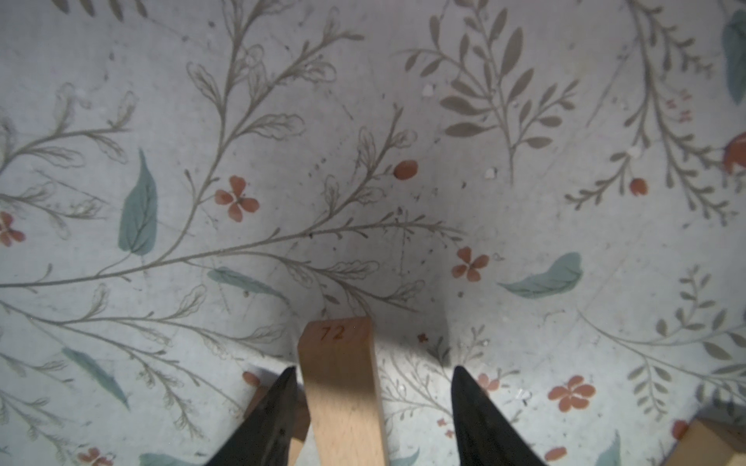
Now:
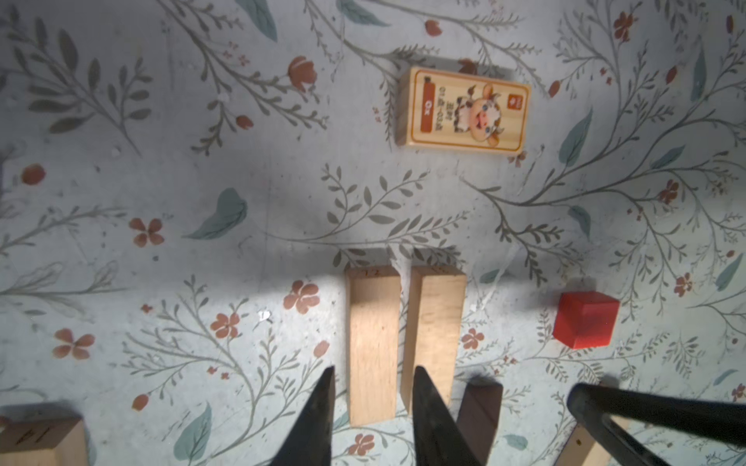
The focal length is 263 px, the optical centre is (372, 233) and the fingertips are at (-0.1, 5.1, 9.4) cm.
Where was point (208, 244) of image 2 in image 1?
[518, 301]
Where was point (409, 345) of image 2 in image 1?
out of view
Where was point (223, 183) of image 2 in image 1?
[573, 244]
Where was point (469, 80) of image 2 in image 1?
out of view
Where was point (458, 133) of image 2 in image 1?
out of view
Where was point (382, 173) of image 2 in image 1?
out of view
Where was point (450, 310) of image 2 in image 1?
out of view
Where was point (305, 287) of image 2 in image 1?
[581, 386]
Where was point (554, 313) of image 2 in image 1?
out of view
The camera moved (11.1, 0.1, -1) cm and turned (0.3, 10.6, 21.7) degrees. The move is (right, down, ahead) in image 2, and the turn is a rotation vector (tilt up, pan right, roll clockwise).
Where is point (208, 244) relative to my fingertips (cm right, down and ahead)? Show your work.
Match in image 1: (518, 301)
Lens distortion: small
Without the rotation = (518, 301) rotated by (-0.3, -10.6, -21.7) degrees = (474, 251)
Parallax in x = 474 - 208 = 266 px
Pixels from centre = 474 - 372 = 102 px
Depth = (focal length * move right - pixels from centre * move ahead) / parallax = (263 * 11.1 - 102 * (-1)) / 266 = (2919.3 - (-102)) / 266 = 3021.3 / 266 = 11.4 cm
Right of the camera = (x - centre x) * depth / focal length = (208 - 372) * 11.4 / 263 = -7.1 cm
Down from the camera = (y - centre y) * depth / focal length = (244 - 233) * 11.4 / 263 = 0.5 cm
From the fingertips = (right, down, depth) - fingertips = (-7.1, 0.5, 11.4) - (-0.1, 5.1, 9.4) = (-7.0, -4.6, 2.0) cm
Between the fingers? no
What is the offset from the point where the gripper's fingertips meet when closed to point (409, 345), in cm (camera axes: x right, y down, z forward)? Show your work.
Match in image 1: out of view, so can't triangulate
Estimated depth ≈ 13.9 cm
Right of the camera ≈ 2.0 cm
Down from the camera ≈ 5.6 cm
From the fingertips = (right, down, depth) - fingertips = (2.0, 5.6, 13.9) - (-0.1, 5.1, 9.4) = (2.1, 0.5, 4.5) cm
Between the fingers? no
